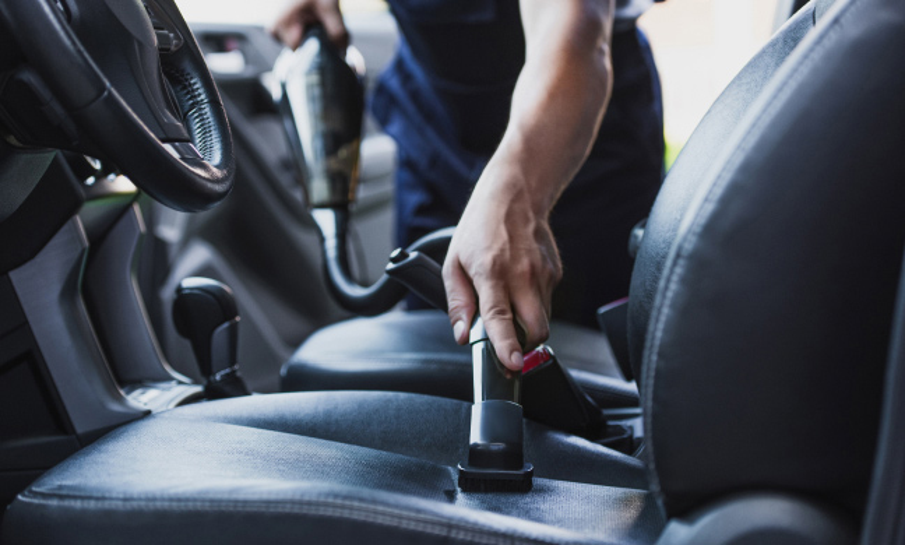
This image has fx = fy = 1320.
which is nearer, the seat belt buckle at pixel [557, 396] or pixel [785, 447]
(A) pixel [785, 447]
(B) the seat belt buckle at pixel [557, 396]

(A)

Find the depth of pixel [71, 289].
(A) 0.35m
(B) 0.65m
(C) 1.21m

(C)

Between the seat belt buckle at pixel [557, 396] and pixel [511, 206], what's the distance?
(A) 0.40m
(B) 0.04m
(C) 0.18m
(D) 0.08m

(C)

